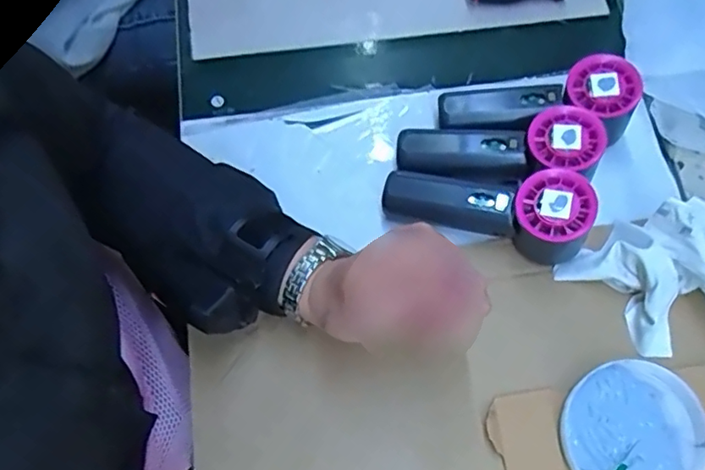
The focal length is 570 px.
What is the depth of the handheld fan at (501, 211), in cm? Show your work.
Opposite edges: (392, 171), (589, 233)
True size ~ 15.6 cm
Size in pixels = sqrt((589 - 392)**2 + (233 - 171)**2) = 207 px
Distance = focal length * true size / size in pixels = 570 * 15.6 / 207 = 43.0 cm
